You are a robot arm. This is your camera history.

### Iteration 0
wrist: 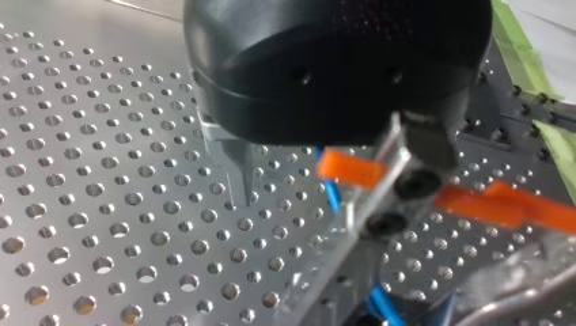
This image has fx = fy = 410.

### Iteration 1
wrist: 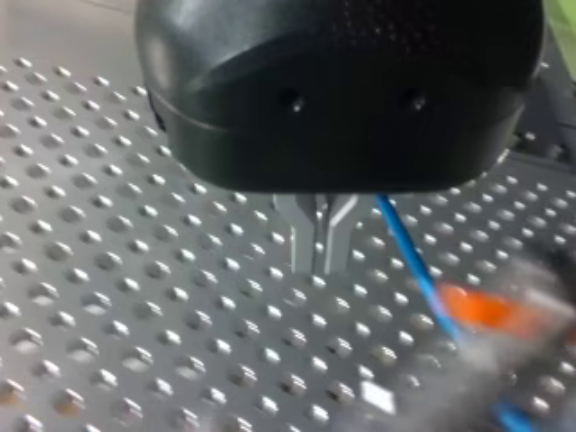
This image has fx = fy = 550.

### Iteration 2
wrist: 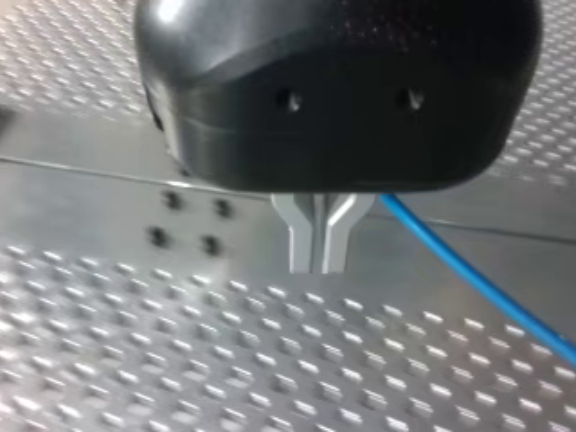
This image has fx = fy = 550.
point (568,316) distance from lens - 284 millimetres.
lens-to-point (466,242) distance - 316 millimetres.
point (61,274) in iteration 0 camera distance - 185 millimetres.
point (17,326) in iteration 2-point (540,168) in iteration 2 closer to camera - Point (17,326) in iteration 2.
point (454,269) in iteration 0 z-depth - 245 millimetres.
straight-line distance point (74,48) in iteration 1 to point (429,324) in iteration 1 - 238 millimetres.
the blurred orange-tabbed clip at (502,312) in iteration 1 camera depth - 265 millimetres.
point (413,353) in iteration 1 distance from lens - 237 millimetres.
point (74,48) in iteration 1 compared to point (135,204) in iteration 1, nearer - Point (135,204) in iteration 1.
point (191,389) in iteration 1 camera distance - 203 millimetres.
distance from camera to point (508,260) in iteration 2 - 308 millimetres.
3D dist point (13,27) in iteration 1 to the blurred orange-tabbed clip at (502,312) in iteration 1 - 298 millimetres.
